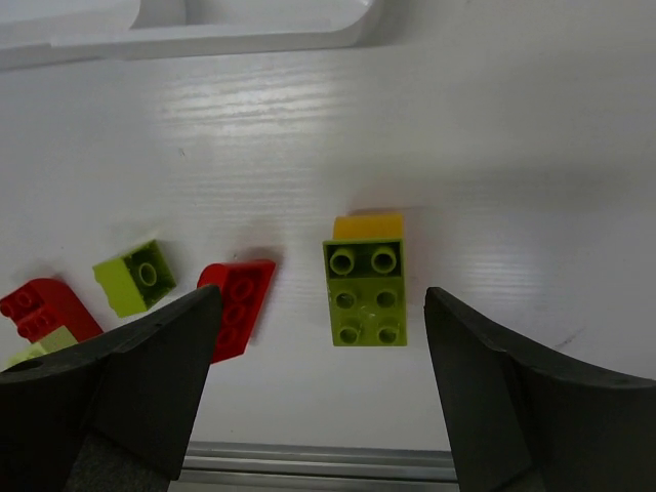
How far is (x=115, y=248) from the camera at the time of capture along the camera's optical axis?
0.780 feet

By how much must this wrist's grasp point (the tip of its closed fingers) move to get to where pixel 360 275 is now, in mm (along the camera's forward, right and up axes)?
(8, 15, 7)

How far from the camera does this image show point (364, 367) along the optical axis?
0.788ft

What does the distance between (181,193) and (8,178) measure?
108 mm

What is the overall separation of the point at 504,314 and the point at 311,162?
0.131 metres

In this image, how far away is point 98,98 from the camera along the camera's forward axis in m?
0.210

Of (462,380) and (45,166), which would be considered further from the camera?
(45,166)

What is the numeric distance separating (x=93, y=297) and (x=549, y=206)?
0.269 m

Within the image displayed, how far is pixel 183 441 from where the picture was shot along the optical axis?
0.114 metres

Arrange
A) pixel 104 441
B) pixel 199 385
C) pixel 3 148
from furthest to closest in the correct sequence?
pixel 3 148
pixel 199 385
pixel 104 441

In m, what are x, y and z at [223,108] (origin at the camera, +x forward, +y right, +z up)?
(0.202, -0.057, 0.068)

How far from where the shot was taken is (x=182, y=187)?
0.719 feet

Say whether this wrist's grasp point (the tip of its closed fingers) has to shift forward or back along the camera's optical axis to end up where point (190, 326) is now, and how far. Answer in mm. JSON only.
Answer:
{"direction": "back", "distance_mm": 32}

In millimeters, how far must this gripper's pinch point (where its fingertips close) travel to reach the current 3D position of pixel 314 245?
73

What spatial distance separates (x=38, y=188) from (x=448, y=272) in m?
0.239

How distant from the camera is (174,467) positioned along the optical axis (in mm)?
108

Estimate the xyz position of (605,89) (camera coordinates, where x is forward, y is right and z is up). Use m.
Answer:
(0.177, 0.119, 0.068)

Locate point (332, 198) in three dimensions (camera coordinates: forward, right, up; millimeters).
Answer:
(209, -2, 23)

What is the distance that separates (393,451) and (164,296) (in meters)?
0.174

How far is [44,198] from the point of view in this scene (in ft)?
0.765

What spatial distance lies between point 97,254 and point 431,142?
0.666ft

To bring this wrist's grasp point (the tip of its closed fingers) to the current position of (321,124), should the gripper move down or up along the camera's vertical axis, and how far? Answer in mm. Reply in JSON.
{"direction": "up", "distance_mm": 77}

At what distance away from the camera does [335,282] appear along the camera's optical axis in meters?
0.159

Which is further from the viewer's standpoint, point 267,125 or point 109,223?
point 109,223

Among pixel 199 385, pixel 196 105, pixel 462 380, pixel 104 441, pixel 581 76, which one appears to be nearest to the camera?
pixel 104 441

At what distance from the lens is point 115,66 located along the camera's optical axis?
0.203 meters

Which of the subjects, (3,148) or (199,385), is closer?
(199,385)
